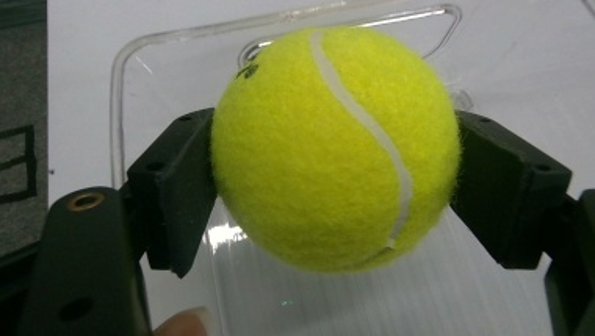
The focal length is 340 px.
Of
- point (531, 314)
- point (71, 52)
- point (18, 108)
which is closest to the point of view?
point (531, 314)

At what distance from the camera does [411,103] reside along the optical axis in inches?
2.49

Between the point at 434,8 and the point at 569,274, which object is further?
the point at 434,8

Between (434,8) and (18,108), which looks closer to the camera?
(434,8)

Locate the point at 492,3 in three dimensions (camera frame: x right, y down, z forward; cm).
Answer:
(12.0, -10.1, 20.2)

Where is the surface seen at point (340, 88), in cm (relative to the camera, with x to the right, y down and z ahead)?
(0.8, -1.4, 6.1)

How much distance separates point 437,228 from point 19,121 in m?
1.314

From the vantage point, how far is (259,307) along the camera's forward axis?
142 millimetres

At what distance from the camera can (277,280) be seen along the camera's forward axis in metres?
0.145

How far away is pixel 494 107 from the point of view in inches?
6.99

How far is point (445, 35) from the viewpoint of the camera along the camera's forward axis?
19.3 centimetres

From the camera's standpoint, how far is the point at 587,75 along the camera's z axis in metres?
0.185

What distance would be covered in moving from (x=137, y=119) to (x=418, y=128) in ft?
0.487

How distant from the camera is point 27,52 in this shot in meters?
1.153

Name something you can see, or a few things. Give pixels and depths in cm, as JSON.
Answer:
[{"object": "grey floor", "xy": [7, 166], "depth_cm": 102.2}, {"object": "tennis ball", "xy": [335, 147], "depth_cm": 6.0}]

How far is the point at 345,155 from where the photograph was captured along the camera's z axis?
0.060 m

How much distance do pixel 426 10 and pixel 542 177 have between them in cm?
16.3
